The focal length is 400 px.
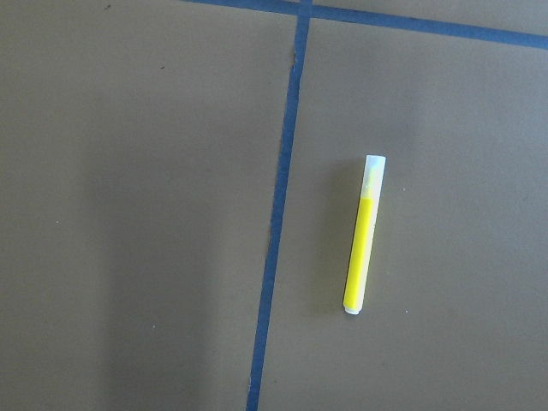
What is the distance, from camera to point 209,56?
0.326 metres

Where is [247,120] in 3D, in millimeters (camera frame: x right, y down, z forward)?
(-23, -70, 330)

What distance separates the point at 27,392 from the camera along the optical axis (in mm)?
351

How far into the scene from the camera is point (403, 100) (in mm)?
328

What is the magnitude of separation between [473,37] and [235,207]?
241 mm

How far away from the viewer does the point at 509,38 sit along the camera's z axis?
0.323m

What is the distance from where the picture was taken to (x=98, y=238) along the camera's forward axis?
33.9 cm

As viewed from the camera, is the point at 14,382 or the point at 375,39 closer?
the point at 375,39

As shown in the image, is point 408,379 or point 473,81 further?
point 408,379

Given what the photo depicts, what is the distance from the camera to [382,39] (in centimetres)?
32.4

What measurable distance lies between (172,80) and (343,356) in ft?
0.909

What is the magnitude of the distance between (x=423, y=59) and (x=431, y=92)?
0.028 m

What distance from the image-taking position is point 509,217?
1.100ft

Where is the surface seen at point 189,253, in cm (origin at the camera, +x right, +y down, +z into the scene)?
(-7.3, 4.2, 34.0)

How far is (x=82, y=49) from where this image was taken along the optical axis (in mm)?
326

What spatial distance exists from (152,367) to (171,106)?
227mm

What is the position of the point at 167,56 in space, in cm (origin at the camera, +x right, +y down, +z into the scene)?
(-8.9, -12.2, 32.6)

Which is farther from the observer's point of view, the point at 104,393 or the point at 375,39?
the point at 104,393

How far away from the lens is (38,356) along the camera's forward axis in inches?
13.71

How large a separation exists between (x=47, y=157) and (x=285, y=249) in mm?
216

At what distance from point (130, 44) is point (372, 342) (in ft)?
1.066
